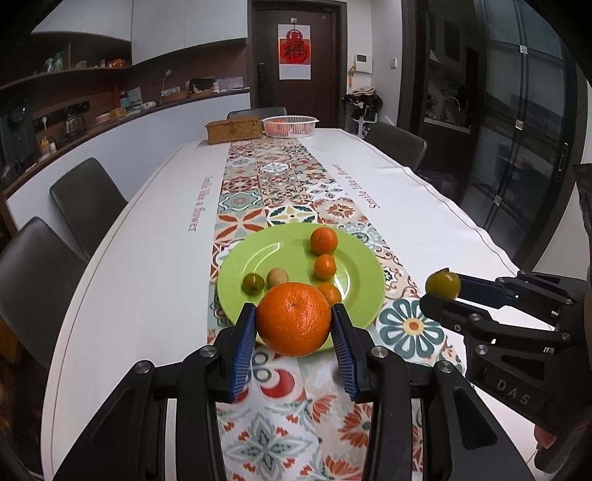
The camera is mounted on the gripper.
How far apart, point to point, are the wicker box at x=234, y=130 and the white basket at x=291, y=126? Best guess: 0.258 m.
How far apart, point to point, are the long white table at x=148, y=266 and the green plate at x=281, y=248? Best guess: 0.234 m.
How far apart, point to point, are the spot at pixel x=115, y=364 and the patterned runner at x=281, y=178? Best guess: 0.546 m.
How far apart, point to point, are the spot at pixel x=325, y=169 and the spot at pixel x=195, y=255? Best guess: 0.447 m.
How far apart, point to point, are the spot at pixel x=413, y=99 and the spot at pixel x=434, y=217? Best guess: 1.738 m.
